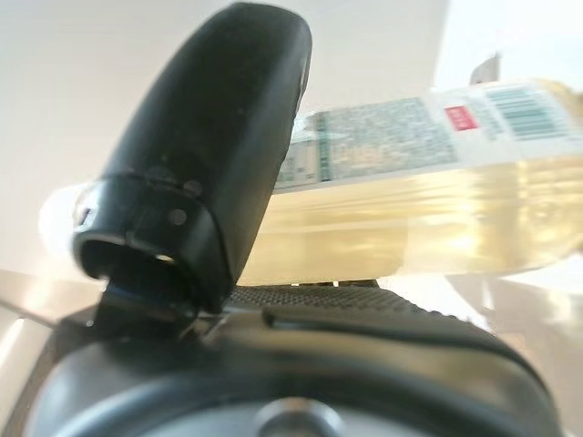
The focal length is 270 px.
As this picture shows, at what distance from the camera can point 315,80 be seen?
20.3 cm

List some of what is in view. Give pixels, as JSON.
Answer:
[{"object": "labelled bottle", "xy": [437, 219]}]
